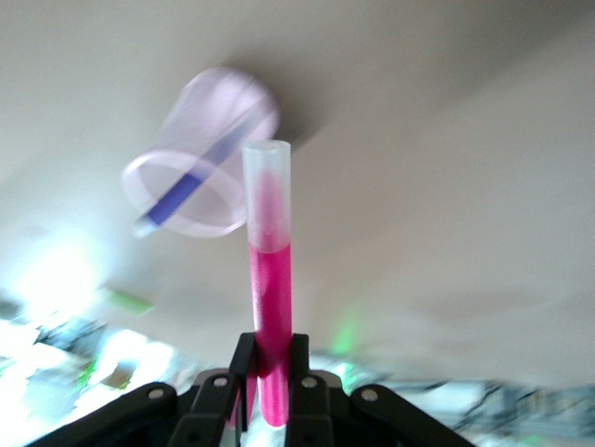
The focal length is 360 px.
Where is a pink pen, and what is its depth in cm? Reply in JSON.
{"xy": [265, 158], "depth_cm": 11.5}
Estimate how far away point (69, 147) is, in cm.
40.8
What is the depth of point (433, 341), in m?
0.63
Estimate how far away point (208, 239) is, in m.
0.51
